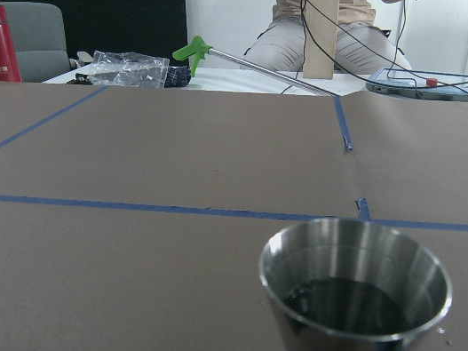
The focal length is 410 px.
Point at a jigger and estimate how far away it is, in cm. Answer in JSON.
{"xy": [355, 290], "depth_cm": 12.7}
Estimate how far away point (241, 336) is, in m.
0.234
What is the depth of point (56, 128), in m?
0.532
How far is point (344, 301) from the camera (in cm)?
12.6
